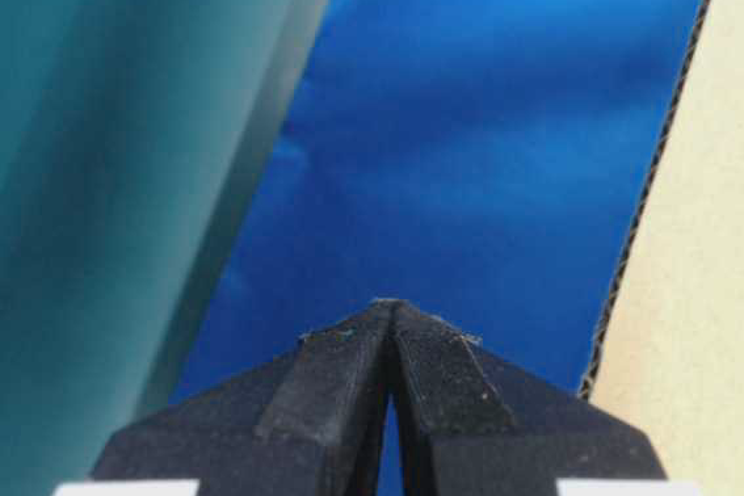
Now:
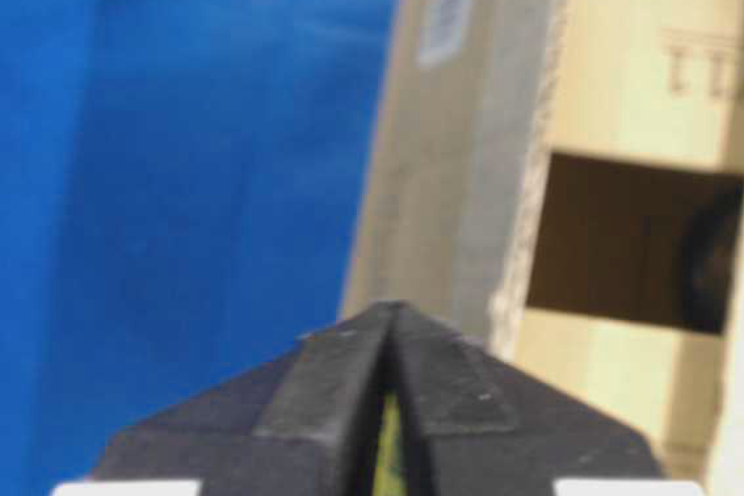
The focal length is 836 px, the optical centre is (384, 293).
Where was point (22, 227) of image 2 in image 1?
hidden
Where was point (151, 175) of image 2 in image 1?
[493, 324]
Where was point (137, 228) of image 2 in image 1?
hidden
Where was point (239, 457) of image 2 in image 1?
on the gripper
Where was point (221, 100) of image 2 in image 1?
[582, 253]
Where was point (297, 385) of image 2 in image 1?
on the gripper
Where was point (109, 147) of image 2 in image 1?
[450, 286]
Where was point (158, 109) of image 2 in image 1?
[509, 252]
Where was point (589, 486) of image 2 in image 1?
on the gripper
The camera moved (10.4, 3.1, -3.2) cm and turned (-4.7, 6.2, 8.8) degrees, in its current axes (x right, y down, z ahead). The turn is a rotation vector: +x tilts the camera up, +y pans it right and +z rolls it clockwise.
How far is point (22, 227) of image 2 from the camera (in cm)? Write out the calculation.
In image 1: hidden, so can't triangulate
Depth by eye ≈ 35.0 cm
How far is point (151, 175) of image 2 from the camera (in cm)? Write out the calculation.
In image 1: (493, 324)
Lens distortion: small
Without the rotation = (493, 324) rotated by (4.7, -6.2, -8.8) degrees = (400, 246)
Disparity in x = 400 - 151 = 249 px
Pixels from centre = 400 - 384 = 16 px
Depth = (focal length * move right - pixels from centre * move ahead) / disparity = (836 * 10.4 - 16 * (-3.2)) / 249 = (8694.4 - (-51.2)) / 249 = 8745.6 / 249 = 35.1 cm
